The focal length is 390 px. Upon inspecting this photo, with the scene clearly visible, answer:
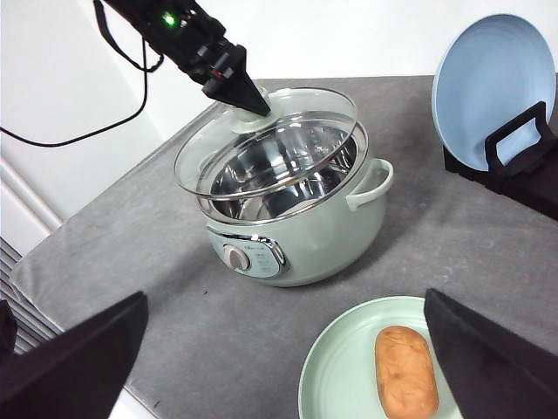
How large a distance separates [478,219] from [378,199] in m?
0.142

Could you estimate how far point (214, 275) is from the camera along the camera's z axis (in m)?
0.597

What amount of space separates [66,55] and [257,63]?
75.0 cm

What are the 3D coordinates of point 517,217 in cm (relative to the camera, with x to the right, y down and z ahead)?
(28.7, 1.2, 49.4)

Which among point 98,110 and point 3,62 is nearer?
point 3,62

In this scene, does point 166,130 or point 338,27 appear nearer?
point 338,27

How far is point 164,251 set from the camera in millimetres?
681

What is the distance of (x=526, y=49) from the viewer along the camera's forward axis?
1.744ft

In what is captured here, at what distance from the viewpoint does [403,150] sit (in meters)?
0.671

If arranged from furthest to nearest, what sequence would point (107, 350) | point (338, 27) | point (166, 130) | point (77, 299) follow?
point (166, 130), point (338, 27), point (77, 299), point (107, 350)

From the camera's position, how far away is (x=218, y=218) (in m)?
0.476

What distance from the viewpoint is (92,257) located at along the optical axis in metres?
0.739

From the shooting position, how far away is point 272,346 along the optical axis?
473mm

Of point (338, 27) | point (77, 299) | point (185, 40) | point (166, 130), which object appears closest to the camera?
point (185, 40)

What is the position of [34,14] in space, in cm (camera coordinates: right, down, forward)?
(-81.8, -62.9, 127.6)

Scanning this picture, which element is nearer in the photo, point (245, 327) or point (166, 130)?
point (245, 327)

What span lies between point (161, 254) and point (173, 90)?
94.1cm

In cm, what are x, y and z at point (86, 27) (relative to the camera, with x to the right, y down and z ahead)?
(-71.2, -64.4, 141.0)

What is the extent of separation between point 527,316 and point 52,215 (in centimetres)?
154.8

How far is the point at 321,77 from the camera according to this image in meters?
1.010

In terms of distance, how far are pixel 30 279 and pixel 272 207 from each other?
1.706ft

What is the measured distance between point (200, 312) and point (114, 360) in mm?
479

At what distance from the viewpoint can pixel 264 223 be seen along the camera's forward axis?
0.439 m
